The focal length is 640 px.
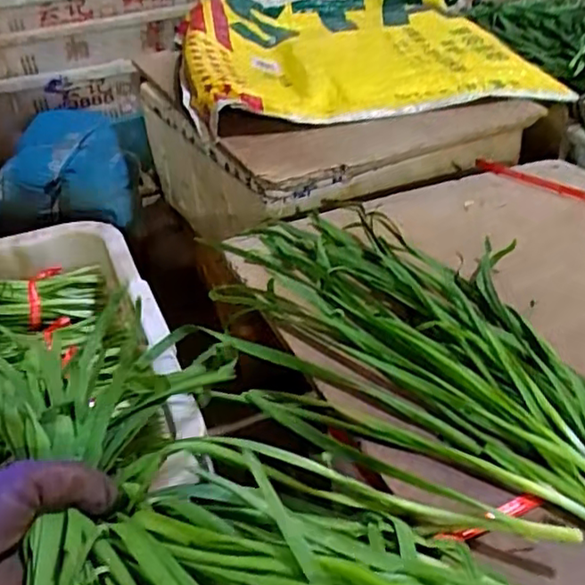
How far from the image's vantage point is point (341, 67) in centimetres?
106.3

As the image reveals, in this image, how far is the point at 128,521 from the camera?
35.6 cm

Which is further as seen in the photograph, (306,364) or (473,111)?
(473,111)

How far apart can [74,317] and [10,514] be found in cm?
46.2

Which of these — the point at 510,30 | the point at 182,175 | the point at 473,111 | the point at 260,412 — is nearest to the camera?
the point at 260,412

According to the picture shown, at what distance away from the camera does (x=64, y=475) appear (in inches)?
14.21

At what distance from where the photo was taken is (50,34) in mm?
1408

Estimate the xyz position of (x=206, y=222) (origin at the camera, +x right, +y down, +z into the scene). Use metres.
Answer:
(-0.153, -0.125, 1.149)

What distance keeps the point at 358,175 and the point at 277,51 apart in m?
0.496

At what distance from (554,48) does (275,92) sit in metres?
0.586

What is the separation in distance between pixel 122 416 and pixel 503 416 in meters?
0.282

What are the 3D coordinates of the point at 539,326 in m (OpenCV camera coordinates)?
(0.226, 0.032, 0.592)

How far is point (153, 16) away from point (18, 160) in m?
0.562

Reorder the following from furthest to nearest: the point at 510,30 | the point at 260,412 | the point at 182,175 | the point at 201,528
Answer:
the point at 510,30
the point at 182,175
the point at 260,412
the point at 201,528

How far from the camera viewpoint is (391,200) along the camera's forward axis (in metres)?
0.838

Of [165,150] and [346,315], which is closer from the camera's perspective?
[346,315]

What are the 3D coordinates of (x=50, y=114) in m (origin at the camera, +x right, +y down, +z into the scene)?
(-0.528, -0.388, 1.405)

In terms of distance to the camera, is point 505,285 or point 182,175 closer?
point 505,285

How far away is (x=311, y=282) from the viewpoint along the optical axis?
673mm

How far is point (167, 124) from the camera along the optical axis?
111.1cm

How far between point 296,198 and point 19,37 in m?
0.828

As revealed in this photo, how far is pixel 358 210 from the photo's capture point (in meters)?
0.819

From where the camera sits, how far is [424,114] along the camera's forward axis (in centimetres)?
95.4
